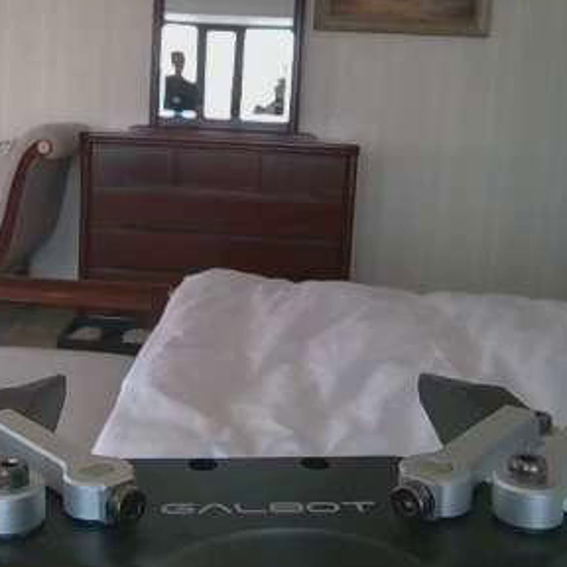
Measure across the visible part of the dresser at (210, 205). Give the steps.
Actual span ≈ 111.9 cm
Endpoints: (84, 203), (354, 208)
Apparent span = √((354 − 84)² + (208 − 203)²) = 270 px
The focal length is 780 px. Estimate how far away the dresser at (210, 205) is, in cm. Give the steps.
Depth = focal length × actual span / apparent span = 780 × 111.9 / 270 = 323.3 cm
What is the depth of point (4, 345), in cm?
304.2
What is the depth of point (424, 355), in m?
1.241
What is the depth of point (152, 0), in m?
3.588
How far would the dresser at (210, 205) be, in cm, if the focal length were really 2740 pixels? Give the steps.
Depth = focal length × actual span / apparent span = 2740 × 111.9 / 270 = 1135.6 cm
